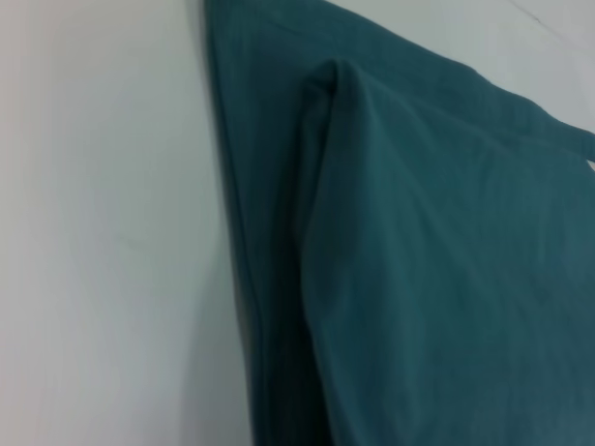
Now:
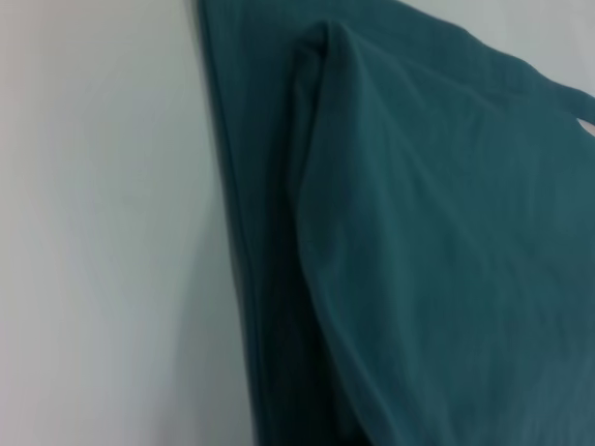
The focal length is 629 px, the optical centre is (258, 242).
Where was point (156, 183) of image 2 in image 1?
[159, 222]
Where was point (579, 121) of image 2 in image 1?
[589, 163]
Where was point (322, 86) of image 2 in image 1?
[330, 125]
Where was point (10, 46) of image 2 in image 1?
[13, 80]
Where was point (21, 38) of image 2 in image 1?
[24, 73]
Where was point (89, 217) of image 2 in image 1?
[88, 258]
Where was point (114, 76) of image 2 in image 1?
[119, 112]
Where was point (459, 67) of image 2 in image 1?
[468, 107]
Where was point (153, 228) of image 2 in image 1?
[154, 269]
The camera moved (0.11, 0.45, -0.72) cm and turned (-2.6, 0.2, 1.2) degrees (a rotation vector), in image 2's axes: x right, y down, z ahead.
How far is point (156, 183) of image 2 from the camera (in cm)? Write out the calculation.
Match in image 1: (159, 222)
Lens distortion: small
With the camera's turn undone = (159, 222) rotated by (2.6, -0.2, -1.2) degrees = (156, 195)
Parallax in y = 195 - 183 = 12 px
Pixels from centre = 195 - 242 = -47 px
Depth = (focal length * move down - pixels from centre * move ahead) / parallax = (629 * 0.45 - (-47) * (-0.72)) / 12 = (283.05 - 33.84) / 12 = 249.21 / 12 = 20.8 cm
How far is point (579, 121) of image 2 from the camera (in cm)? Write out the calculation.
Match in image 1: (589, 163)
Lens distortion: small
With the camera's turn undone = (589, 163) rotated by (2.6, -0.2, -1.2) degrees = (586, 127)
Parallax in x = 586 - 579 = 7 px, too small to triangulate
Depth by eye ≈ 44.1 cm
